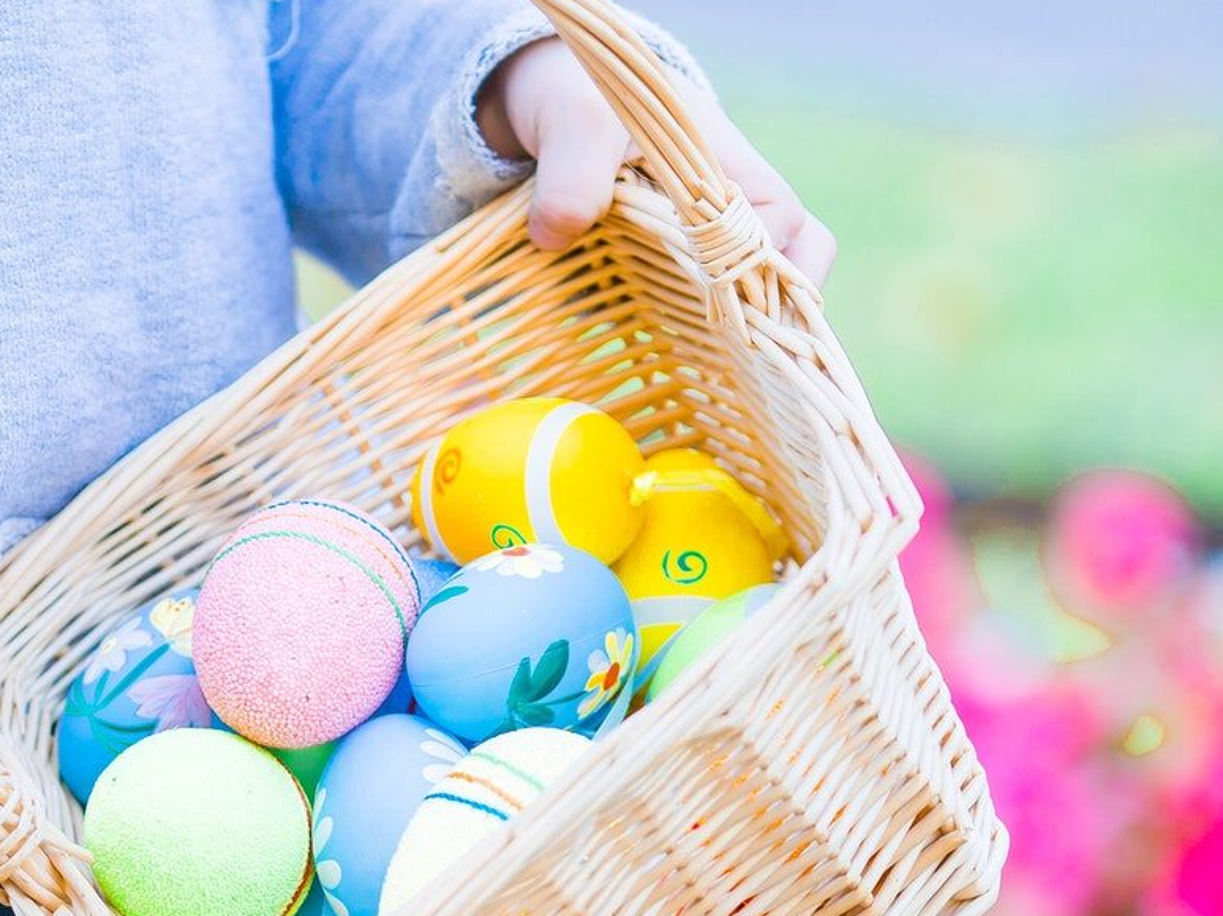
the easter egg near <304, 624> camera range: 85.1 centimetres
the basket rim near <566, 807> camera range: 74.1 centimetres
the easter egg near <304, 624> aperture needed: 5.2 centimetres
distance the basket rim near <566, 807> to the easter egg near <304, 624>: 13.1 centimetres
